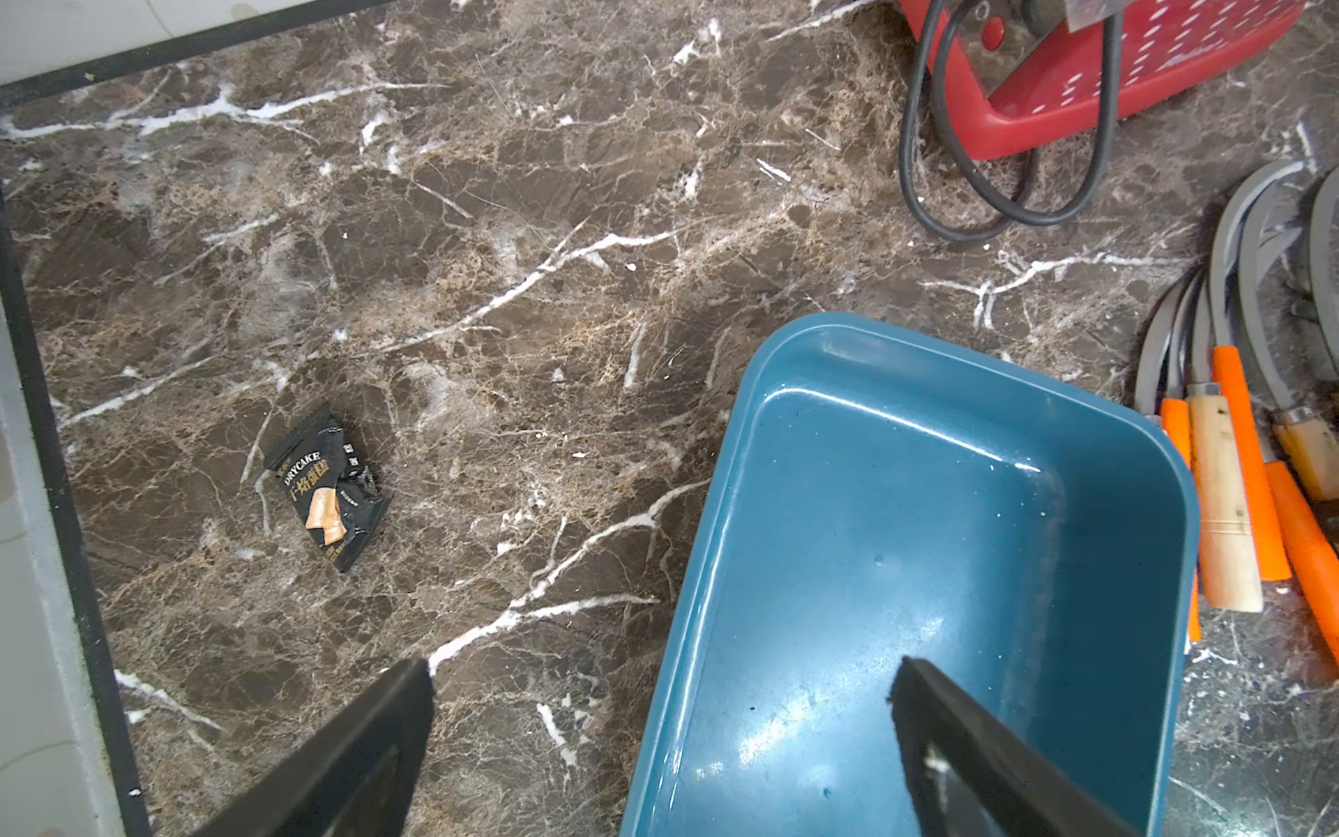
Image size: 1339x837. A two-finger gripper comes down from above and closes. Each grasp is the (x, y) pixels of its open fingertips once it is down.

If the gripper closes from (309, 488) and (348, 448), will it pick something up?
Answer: No

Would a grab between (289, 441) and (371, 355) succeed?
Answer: No

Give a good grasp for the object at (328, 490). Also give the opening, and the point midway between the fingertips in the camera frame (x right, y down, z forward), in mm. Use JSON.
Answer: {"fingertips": [[294, 524], [384, 445]], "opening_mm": 66, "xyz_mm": [-193, 37, 279]}

